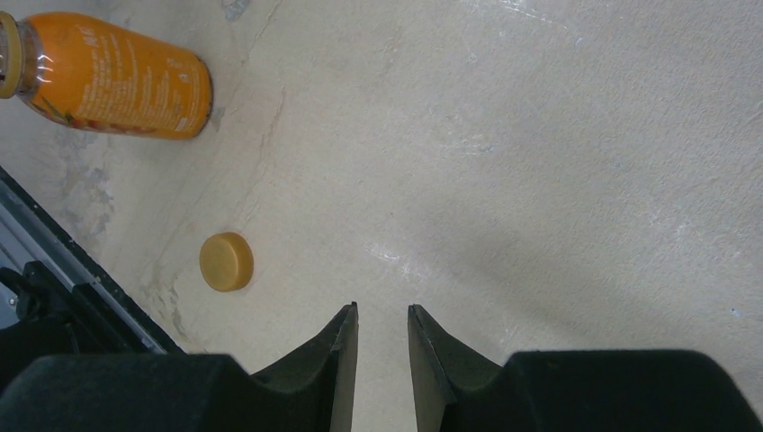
If someone looked at this image through the back of the sheet, on which side of the bottle at column 110, row 81 would they see the cap at column 226, row 258, left or right?
Answer: left
If a loop walks image rows from top to bottom, which of the cap at column 226, row 258 or the bottle at column 110, row 81 does it hit first?
Answer: the bottle
Which direction, right or left, should a viewer glance to move from the cap at column 226, row 258 over to the bottle at column 110, row 81 in this picture?
Answer: left
